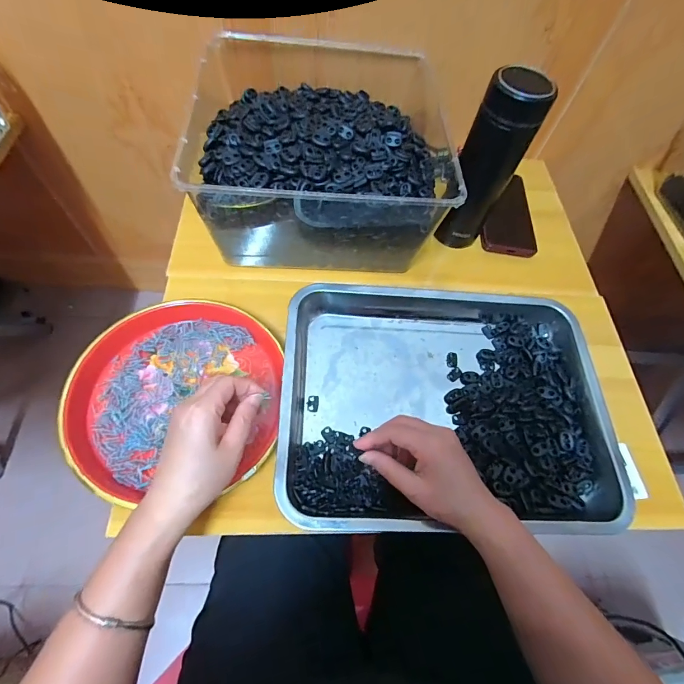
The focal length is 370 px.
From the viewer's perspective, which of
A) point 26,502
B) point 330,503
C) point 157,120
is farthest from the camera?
point 26,502

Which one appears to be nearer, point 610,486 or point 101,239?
point 610,486

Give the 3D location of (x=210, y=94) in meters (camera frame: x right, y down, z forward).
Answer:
(-0.208, -0.393, 0.595)

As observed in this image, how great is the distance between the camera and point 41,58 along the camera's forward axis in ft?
2.060

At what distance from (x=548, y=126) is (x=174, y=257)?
2.266 ft

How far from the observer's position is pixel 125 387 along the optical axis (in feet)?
1.339

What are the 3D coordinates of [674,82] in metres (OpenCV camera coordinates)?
(0.598, -0.468, 0.674)

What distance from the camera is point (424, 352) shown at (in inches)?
18.57

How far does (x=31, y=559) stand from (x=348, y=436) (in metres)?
0.833

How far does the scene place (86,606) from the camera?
24.9cm

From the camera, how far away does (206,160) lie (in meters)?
0.437

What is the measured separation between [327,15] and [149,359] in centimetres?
56.1

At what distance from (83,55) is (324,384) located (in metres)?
0.711

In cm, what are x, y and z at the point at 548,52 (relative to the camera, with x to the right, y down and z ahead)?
(32.5, -45.7, 59.1)

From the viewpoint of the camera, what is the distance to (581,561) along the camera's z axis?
0.954 metres

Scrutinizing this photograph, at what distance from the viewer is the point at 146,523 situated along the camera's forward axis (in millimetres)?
268

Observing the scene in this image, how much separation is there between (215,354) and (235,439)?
0.532 ft

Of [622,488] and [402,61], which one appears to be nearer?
[622,488]

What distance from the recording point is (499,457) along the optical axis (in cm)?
40.1

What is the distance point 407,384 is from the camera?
0.450 meters

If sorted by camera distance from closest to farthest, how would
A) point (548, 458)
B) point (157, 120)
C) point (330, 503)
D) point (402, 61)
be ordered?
point (330, 503) → point (548, 458) → point (402, 61) → point (157, 120)

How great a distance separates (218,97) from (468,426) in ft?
2.037

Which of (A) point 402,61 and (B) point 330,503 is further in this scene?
(A) point 402,61
